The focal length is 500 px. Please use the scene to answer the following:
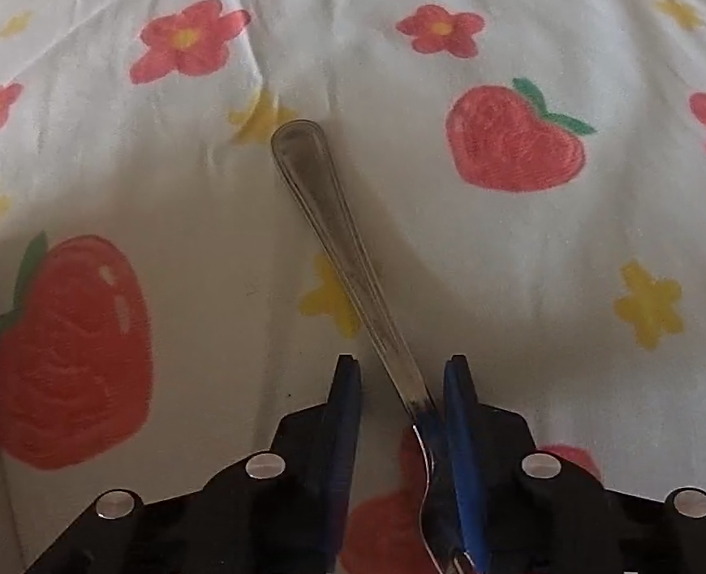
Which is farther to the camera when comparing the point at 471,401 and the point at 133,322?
the point at 133,322

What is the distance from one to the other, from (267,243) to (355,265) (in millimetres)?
28

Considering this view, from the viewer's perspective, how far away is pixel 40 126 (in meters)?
0.18

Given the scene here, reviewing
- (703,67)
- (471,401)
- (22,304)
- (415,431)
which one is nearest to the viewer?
(471,401)

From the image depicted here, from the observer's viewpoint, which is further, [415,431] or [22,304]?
[22,304]

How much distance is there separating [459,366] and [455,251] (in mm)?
42

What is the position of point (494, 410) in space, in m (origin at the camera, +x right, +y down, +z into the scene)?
(0.028, 0.026, 0.097)

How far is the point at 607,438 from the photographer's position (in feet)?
0.39

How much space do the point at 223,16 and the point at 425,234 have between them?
0.14 metres

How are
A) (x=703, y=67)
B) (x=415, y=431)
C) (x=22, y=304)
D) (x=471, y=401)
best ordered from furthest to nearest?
(x=703, y=67) > (x=22, y=304) > (x=415, y=431) > (x=471, y=401)

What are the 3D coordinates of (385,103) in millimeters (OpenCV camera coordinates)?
(11, -64, 167)

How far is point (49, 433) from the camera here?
131 mm

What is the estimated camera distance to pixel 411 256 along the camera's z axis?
0.474 feet

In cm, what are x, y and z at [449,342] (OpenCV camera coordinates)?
(2.6, 1.5, 13.4)

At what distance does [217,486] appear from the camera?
76 mm

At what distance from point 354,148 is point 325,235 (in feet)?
0.11

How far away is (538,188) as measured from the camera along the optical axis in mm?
150

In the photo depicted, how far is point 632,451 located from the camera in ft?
0.39

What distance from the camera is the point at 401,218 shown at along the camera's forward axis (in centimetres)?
14.9

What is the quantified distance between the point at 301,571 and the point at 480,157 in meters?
0.13

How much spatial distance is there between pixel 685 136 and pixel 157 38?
0.747 ft

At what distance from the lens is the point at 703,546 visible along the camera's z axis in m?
0.05

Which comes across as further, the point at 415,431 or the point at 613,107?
the point at 613,107
